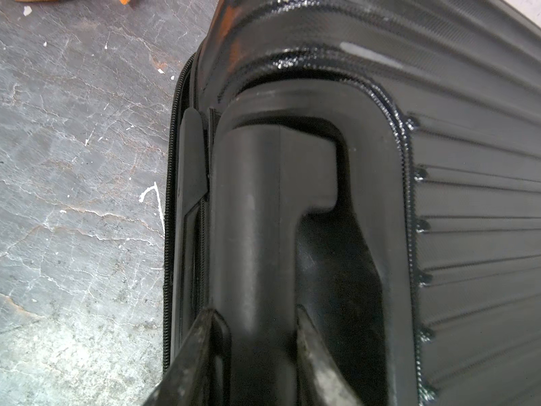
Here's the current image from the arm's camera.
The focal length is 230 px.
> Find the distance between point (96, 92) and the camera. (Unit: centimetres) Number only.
23
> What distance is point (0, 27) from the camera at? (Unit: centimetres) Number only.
19
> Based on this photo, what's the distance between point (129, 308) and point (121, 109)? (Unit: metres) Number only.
0.20
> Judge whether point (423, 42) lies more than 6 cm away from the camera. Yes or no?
yes
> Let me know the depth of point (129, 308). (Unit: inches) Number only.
9
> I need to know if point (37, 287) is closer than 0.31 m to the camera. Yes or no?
yes
